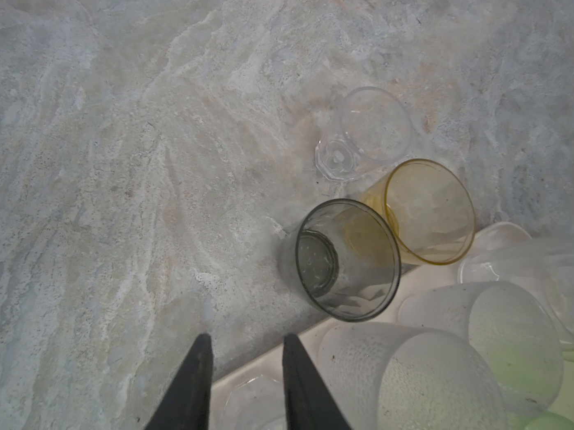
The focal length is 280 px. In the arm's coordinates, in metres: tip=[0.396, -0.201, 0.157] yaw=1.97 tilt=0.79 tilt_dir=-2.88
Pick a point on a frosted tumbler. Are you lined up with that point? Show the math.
Frosted tumbler: at (493, 314)
Spot straight below the gripper: (223, 312)
Gap right in the image ≈ 0.173 m
Gap up in the image ≈ 0.002 m
Image right, in the arm's axes = (cos(yaw), sin(yaw)) = (cos(1.97), sin(1.97)) = (-0.389, 0.921)
Image up, in the arm's axes = (-sin(yaw), cos(yaw)) = (-0.921, -0.389)
Move = gap right * image right + gap up * image up = 0.173 * (-0.389, 0.921) + 0.002 * (-0.921, -0.389) = (-0.069, 0.159) m
Goal = tip + move = (0.396, -0.201) + (-0.069, 0.159) = (0.327, -0.042) m
Distance to move = sqrt((-0.069)^2 + 0.159^2) = 0.173 m
Lined up (within 0.02 m)? 0.173 >= 0.02, so no
